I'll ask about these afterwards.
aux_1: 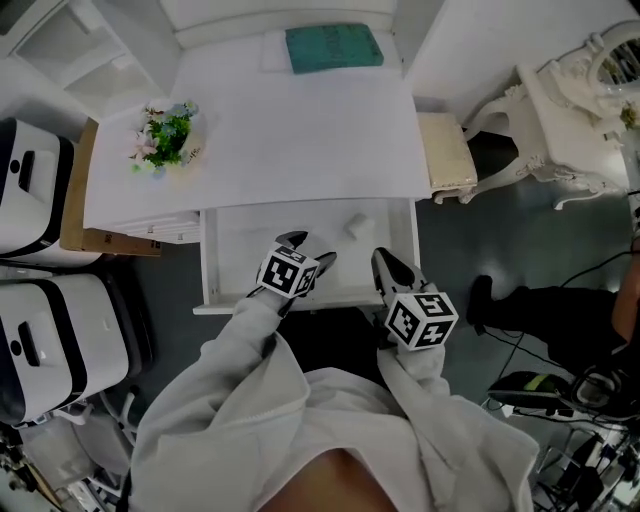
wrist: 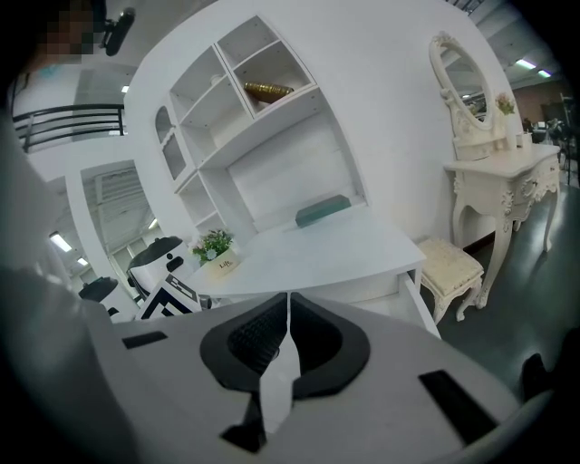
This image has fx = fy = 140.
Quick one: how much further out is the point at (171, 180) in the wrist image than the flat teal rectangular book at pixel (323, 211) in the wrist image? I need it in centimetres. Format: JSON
{"estimate_cm": 9.8}
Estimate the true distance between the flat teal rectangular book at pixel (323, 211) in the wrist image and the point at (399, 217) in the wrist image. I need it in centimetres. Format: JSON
{"estimate_cm": 51.5}
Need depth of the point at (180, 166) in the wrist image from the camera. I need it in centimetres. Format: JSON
{"estimate_cm": 63.8}
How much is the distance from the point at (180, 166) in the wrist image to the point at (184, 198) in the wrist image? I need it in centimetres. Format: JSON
{"estimate_cm": 20.7}
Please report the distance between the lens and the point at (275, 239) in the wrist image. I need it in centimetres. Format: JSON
{"estimate_cm": 64.3}
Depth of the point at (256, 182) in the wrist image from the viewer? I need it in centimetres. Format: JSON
{"estimate_cm": 82.7}
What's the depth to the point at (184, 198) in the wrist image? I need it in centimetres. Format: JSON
{"estimate_cm": 75.1}
